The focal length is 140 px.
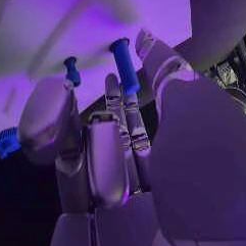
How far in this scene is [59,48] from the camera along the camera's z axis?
10.5 centimetres

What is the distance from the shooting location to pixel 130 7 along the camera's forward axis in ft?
0.321

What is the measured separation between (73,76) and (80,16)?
0.144 feet

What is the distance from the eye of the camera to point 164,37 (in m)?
0.161

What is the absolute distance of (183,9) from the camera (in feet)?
0.393

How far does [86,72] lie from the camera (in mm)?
158

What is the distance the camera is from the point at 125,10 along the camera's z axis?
0.099 meters

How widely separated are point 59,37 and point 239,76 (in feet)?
2.204

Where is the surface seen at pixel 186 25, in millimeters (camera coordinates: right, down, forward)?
(80, -107, 152)

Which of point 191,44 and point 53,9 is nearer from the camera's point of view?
point 53,9

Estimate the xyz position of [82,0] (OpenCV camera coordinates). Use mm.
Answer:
(-31, -62, 76)

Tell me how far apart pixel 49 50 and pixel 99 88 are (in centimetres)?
12.9

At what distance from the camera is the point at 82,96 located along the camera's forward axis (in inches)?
8.80

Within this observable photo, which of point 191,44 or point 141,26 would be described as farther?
point 191,44

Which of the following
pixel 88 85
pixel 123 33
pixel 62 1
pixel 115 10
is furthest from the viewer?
pixel 88 85

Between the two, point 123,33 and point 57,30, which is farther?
point 123,33

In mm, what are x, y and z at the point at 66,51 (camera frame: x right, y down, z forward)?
(-51, -48, 112)

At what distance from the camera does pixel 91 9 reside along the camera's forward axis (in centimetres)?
8.6

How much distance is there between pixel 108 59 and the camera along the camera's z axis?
0.155 meters

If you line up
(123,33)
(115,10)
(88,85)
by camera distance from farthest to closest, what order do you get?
(88,85)
(123,33)
(115,10)

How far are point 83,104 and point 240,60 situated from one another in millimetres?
595

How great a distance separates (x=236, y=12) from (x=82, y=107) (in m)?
0.324
